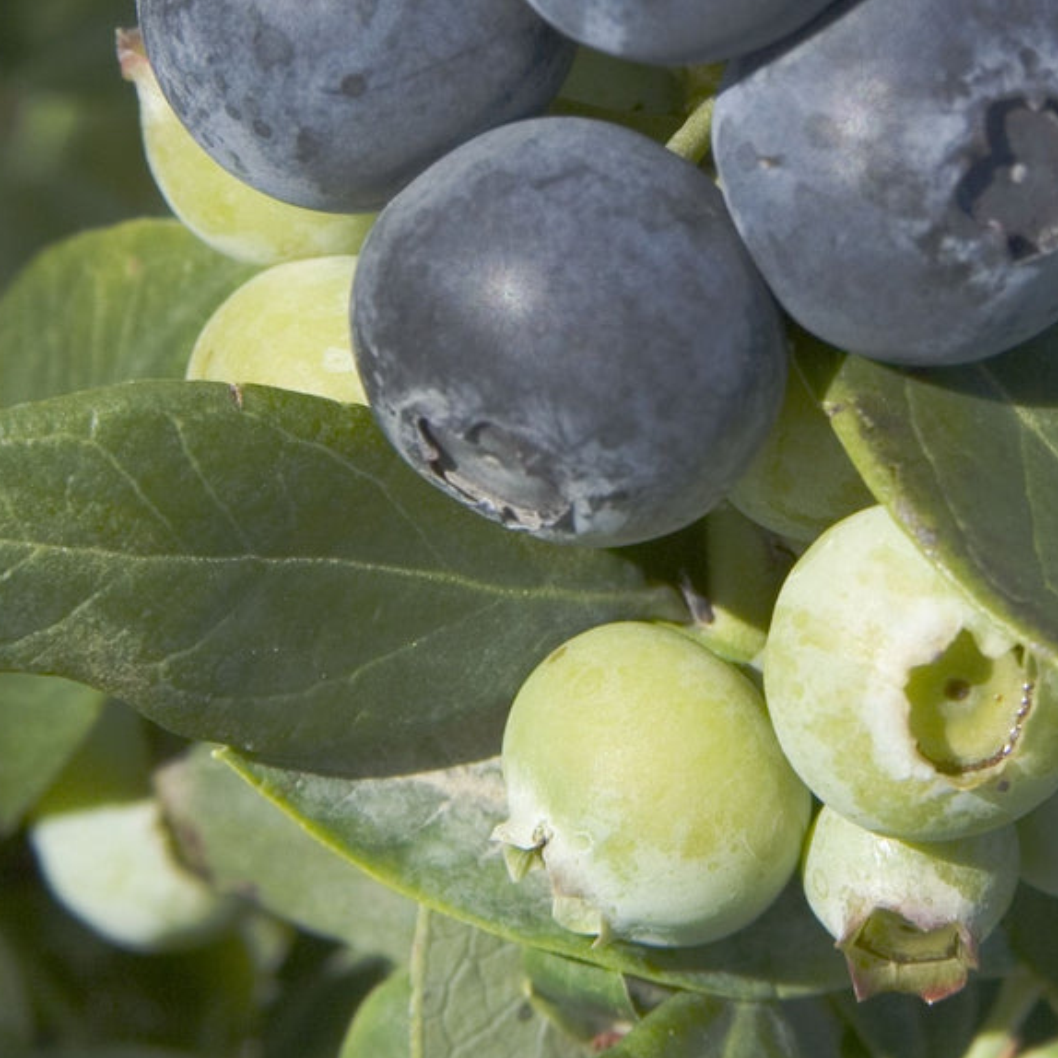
[request] Let me know whether the unripe green berry at x=911, y=692 exceeds 3 centimetres in width.
[reply] No
